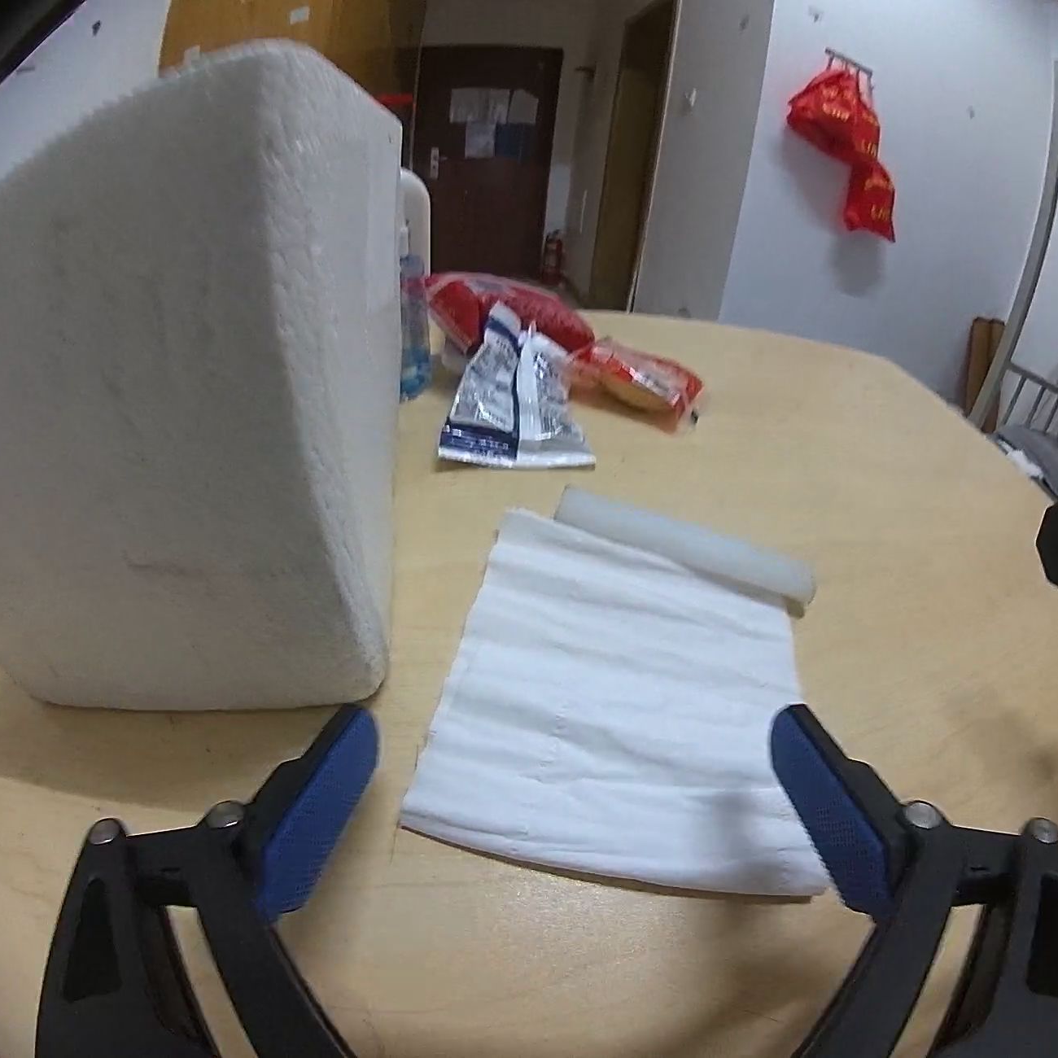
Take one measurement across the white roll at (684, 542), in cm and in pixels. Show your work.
Actual size ≈ 10.9 cm
Opposite edges: (561, 501), (816, 588)
Apparent size = sqrt((816 - 561)^2 + (588 - 501)^2) = 269 px
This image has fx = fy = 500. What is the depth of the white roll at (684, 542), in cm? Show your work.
Distance = focal length * actual size / apparent size = 500 * 10.9 / 269 = 20.3 cm
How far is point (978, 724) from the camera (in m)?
0.148
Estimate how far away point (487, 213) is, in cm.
309.9
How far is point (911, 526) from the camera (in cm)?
24.2
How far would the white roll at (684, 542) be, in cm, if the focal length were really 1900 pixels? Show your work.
Distance = focal length * actual size / apparent size = 1900 * 10.9 / 269 = 77.0 cm
